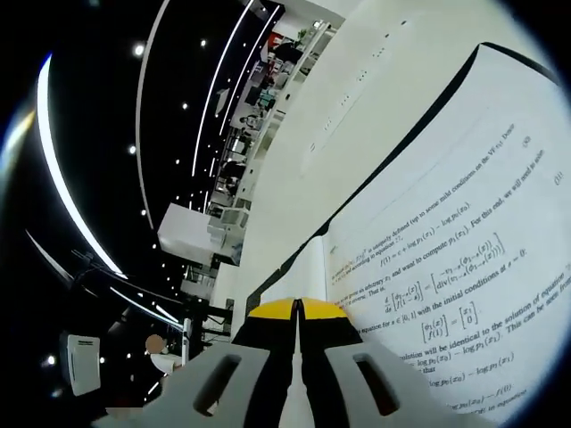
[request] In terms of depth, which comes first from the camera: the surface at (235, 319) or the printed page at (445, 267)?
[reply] The printed page at (445, 267).
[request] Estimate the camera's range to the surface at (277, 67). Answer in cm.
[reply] 347.0 centimetres.
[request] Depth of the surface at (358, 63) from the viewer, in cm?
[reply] 19.3 centimetres.
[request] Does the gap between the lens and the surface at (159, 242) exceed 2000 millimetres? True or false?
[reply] True.
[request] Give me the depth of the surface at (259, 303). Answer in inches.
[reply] 10.9 inches.
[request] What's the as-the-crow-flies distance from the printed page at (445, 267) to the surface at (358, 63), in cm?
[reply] 28.5 centimetres.
